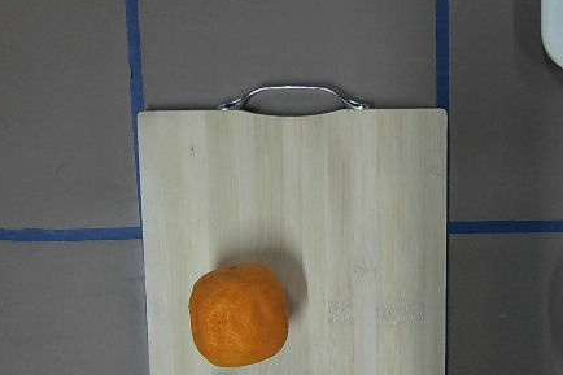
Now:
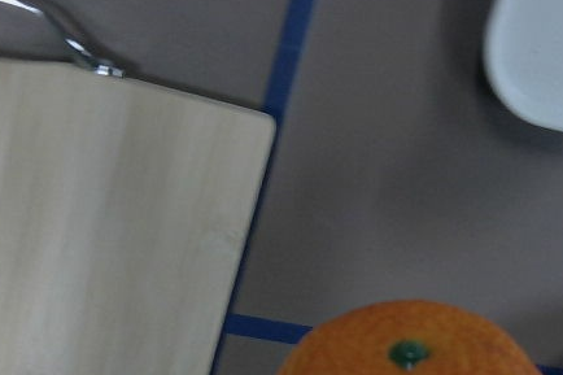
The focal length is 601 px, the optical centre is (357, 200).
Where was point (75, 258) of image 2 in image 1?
[369, 201]
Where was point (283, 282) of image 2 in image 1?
[470, 193]
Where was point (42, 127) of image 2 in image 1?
[342, 141]
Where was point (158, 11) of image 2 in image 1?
[378, 74]
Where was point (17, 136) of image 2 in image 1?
[332, 148]
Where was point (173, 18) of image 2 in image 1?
[385, 75]
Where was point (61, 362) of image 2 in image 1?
[372, 258]
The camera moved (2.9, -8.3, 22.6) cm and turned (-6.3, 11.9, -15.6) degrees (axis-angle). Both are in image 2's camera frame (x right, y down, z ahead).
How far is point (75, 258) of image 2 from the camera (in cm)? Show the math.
Match in image 1: (369, 201)
Lens distortion: small
Without the rotation = (369, 201) rotated by (6.3, -11.9, 15.6) degrees = (252, 121)
Shift in x = 252 - 75 = 177 px
Pixels from centre = 252 - 357 = -105 px
Depth = (focal length * move right - pixels from centre * move ahead) / shift = (601 * 2.9 - (-105) * 22.6) / 177 = (1742.9 - (-2373)) / 177 = 4115.9 / 177 = 23.3 cm
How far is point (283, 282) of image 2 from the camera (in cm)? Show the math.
Match in image 1: (470, 193)
Lens distortion: small
Without the rotation = (470, 193) rotated by (6.3, -11.9, 15.6) degrees = (352, 141)
Shift in y = 141 - 282 = -141 px
Pixels from centre = 141 - 200 = -59 px
Depth = (focal length * move down - pixels from centre * move ahead) / shift = (601 * (-8.3) - (-59) * 22.6) / (-141) = (-4988.3 - (-1333.4)) / (-141) = -3654.9 / (-141) = 25.9 cm
